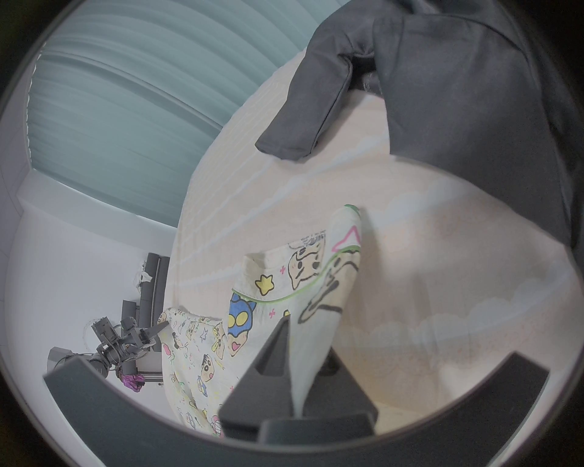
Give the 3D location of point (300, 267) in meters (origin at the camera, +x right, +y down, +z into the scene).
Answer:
(0.007, 0.027, 0.125)

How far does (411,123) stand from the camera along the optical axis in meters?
0.069

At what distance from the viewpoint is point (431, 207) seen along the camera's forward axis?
3.11 inches

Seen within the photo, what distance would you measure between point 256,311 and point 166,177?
183.3cm

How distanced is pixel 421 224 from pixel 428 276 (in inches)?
1.25

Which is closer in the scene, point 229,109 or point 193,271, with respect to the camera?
point 193,271

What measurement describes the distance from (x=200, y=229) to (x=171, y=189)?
156.9 centimetres

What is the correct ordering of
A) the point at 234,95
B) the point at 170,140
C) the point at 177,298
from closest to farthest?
the point at 177,298
the point at 234,95
the point at 170,140

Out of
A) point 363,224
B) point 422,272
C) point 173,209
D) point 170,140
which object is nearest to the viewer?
point 422,272

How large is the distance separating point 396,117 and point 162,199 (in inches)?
84.99

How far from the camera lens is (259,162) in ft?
0.860

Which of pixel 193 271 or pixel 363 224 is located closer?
pixel 363 224

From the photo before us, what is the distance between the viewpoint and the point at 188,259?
407 millimetres

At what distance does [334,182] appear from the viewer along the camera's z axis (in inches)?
5.45

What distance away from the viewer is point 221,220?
30.1cm

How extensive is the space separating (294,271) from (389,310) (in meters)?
0.075

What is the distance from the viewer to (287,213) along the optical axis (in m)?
0.169

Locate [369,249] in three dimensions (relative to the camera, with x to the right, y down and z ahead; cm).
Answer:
(5.3, 1.1, 10.1)

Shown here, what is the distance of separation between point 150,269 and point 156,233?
0.483 m

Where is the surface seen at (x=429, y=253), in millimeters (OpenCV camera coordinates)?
(82, 12, 75)

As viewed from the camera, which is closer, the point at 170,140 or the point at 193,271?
the point at 193,271

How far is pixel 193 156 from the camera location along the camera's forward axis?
1191mm

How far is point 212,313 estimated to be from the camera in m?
0.222
